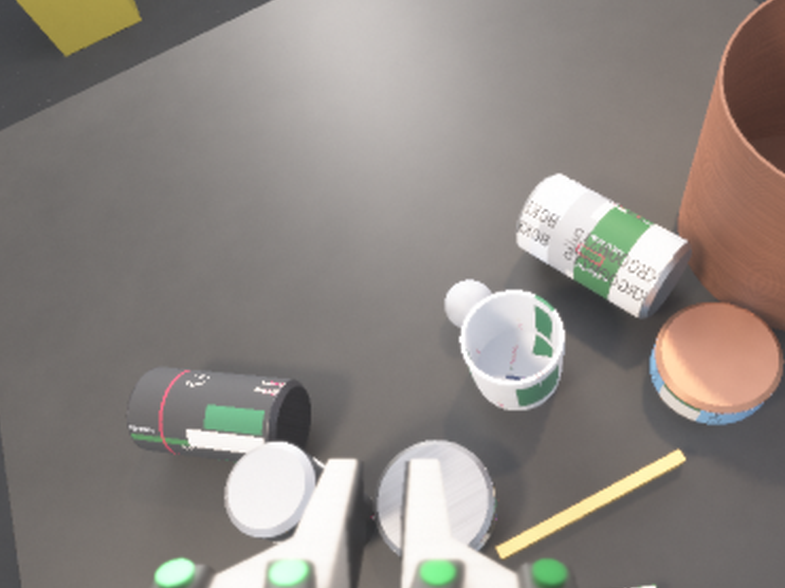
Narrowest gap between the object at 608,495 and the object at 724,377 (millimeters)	27 mm
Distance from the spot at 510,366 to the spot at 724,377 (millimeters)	153 mm
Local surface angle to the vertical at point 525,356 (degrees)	90°
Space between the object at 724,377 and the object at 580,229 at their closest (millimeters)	14 mm
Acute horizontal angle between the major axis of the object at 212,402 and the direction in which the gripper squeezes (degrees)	9°
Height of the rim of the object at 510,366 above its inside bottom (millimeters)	58 mm
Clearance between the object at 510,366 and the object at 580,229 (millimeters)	44 mm
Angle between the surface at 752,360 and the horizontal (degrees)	0°
